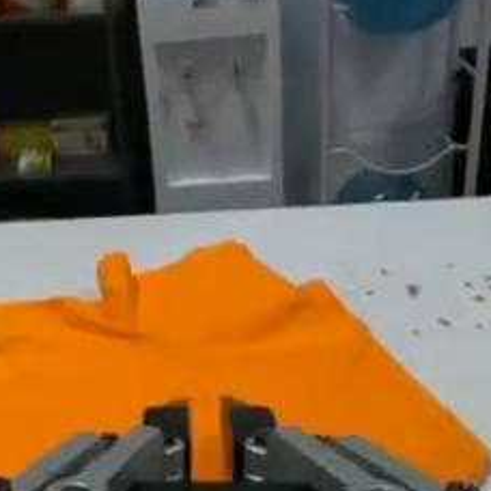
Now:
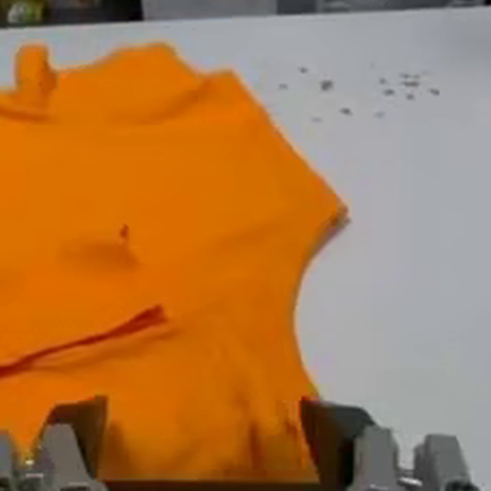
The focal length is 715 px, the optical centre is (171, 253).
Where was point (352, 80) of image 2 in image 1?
[436, 284]
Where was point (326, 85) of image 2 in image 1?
[412, 290]
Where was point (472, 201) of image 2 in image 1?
out of view
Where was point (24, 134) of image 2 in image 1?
[121, 354]
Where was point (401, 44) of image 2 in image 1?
[470, 238]
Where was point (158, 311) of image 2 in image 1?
out of view
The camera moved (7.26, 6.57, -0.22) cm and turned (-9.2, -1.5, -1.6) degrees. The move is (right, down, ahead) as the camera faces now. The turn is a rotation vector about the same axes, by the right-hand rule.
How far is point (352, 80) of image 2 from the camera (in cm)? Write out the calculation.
Same point in image 1: (436, 284)
Lens distortion: small
With the camera's turn undone = (436, 284) rotated by (9.2, 1.5, 1.6) degrees = (460, 176)
Disparity in x = 460 - 352 = 108 px
Pixels from centre = 460 - 171 = 289 px
Depth = (focal length * move right - pixels from centre * move ahead) / disparity = (715 * 7.26 - 289 * (-0.22)) / 108 = (5190.9 - (-63.58)) / 108 = 5254.48 / 108 = 48.7 cm
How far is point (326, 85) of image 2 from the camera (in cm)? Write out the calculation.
Same point in image 1: (412, 290)
Lens distortion: small
With the camera's turn undone = (412, 290) rotated by (9.2, 1.5, 1.6) degrees = (435, 182)
Disparity in x = 435 - 326 = 109 px
Pixels from centre = 435 - 171 = 264 px
Depth = (focal length * move right - pixels from centre * move ahead) / disparity = (715 * 7.26 - 264 * (-0.22)) / 109 = (5190.9 - (-58.08)) / 109 = 5248.98 / 109 = 48.2 cm
